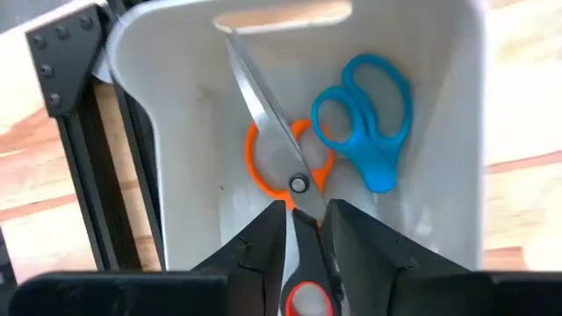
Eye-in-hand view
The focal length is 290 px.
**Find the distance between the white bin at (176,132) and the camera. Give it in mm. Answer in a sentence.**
The camera sees the white bin at (176,132) at a depth of 156 millimetres.

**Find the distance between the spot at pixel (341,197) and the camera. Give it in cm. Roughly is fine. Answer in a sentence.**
In this image, the depth of the spot at pixel (341,197) is roughly 18 centimetres.

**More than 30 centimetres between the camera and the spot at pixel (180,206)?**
No

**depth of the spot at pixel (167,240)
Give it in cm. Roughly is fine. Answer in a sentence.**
Seen from the camera, the spot at pixel (167,240) lies at a depth of 15 centimetres.

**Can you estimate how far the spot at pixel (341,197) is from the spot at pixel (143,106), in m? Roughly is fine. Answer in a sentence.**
A straight line from the spot at pixel (143,106) to the spot at pixel (341,197) would be 0.12 metres long.

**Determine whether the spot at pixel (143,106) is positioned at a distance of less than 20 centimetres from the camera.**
Yes

